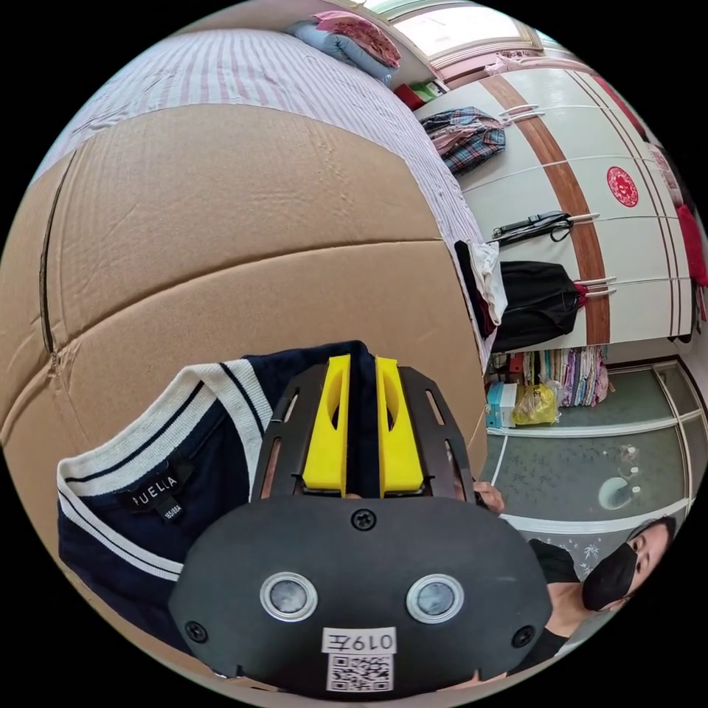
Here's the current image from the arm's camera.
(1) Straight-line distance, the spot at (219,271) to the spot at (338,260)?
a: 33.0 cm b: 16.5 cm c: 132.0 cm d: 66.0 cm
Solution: b
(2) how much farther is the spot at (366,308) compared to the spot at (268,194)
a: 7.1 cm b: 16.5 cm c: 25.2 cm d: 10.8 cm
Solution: d
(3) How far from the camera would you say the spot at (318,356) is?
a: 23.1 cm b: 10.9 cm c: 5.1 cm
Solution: a
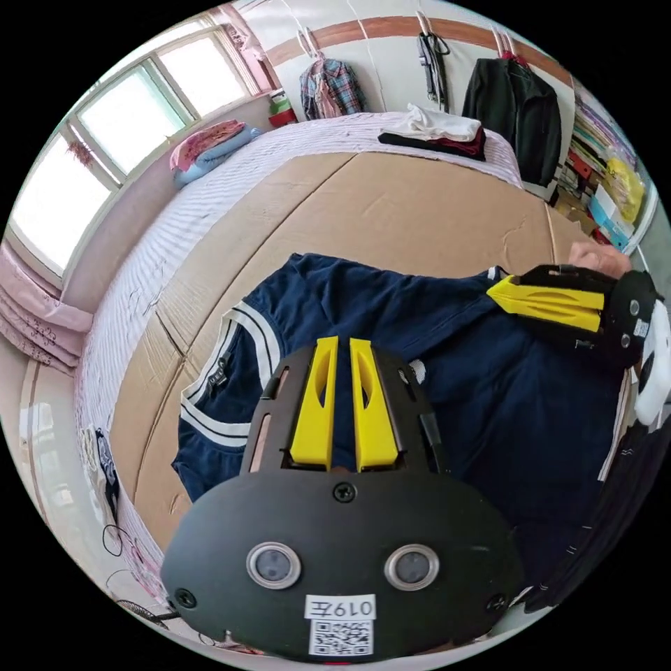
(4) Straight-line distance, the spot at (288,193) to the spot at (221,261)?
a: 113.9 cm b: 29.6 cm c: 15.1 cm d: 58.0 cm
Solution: b
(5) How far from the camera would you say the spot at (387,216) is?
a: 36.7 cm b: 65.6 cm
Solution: a
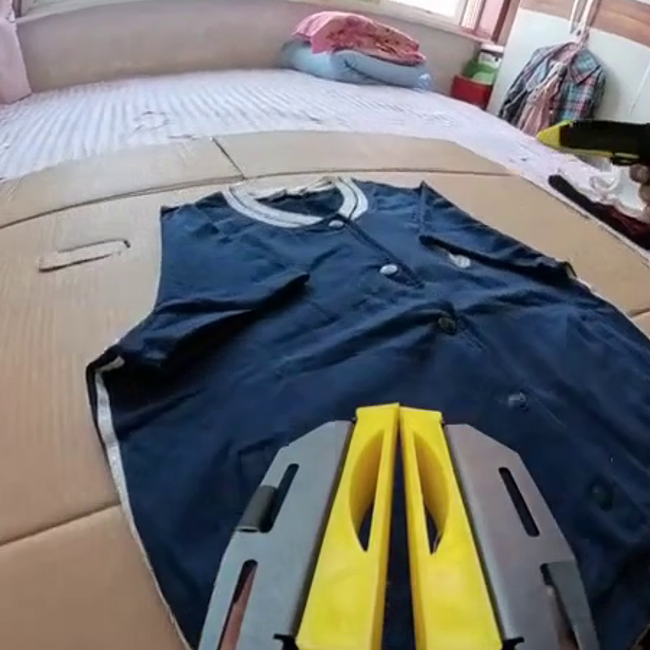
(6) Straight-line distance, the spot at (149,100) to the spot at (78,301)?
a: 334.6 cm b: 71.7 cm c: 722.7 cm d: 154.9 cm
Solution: d
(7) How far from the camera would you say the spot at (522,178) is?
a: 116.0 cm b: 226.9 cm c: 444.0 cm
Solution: a
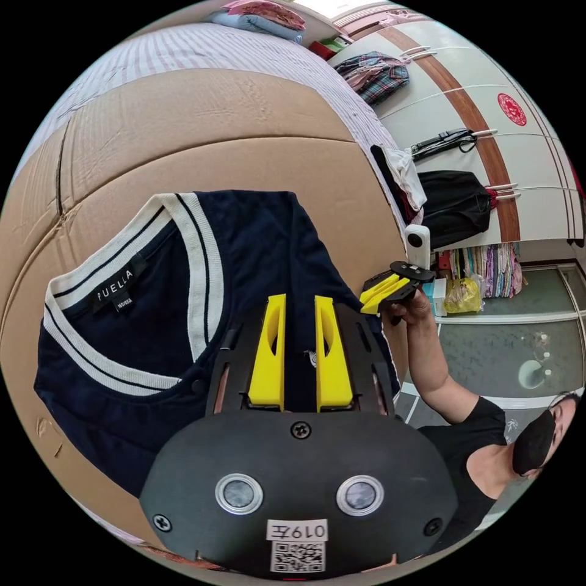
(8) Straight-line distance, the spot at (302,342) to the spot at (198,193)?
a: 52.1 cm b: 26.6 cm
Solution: b
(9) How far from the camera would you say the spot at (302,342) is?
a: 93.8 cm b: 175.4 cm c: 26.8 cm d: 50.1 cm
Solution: c
